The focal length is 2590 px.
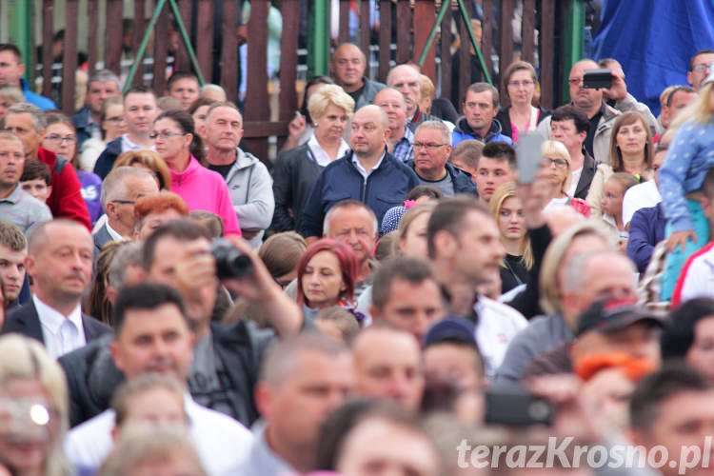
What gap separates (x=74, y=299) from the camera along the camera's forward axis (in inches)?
459

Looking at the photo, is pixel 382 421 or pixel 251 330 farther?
pixel 251 330

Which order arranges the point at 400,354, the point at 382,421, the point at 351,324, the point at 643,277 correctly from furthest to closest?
the point at 643,277 → the point at 351,324 → the point at 400,354 → the point at 382,421

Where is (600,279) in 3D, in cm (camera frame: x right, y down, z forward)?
(90, 15, 962)

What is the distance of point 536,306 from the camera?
12258mm

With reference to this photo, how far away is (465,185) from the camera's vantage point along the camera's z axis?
1819 centimetres

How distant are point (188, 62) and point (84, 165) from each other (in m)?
3.04

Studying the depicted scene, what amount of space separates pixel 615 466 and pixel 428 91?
14.7 metres

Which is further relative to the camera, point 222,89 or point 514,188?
point 222,89

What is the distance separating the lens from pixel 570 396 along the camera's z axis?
693 cm

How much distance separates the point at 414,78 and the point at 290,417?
508 inches

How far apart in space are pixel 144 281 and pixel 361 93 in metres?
11.1

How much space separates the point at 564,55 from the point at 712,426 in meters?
16.9

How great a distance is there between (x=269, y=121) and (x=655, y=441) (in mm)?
13833

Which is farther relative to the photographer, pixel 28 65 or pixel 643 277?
pixel 28 65

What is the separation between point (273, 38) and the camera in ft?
73.4

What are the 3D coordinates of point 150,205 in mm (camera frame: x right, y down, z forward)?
(-1106, -176, 13898)

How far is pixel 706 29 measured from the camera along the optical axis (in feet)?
77.2

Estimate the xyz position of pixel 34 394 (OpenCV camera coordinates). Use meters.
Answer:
(-1.02, 0.50, 8.19)

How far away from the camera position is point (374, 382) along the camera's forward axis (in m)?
8.38

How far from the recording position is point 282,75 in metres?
21.9

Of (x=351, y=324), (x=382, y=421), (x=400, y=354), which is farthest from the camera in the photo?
(x=351, y=324)

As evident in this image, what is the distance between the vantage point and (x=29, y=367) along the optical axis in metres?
8.37
